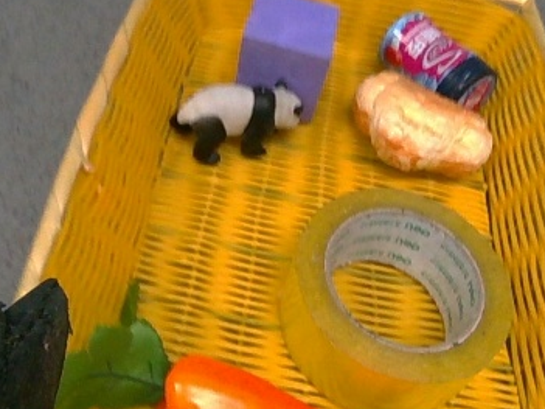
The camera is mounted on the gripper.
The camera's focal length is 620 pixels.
[INFO] side offset from the gripper to the tape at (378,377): 4 centimetres right
[INFO] approach-axis distance from the fingertips to the purple block: 31 centimetres
[INFO] the tape up/down offset (gripper frame): 14 centimetres down
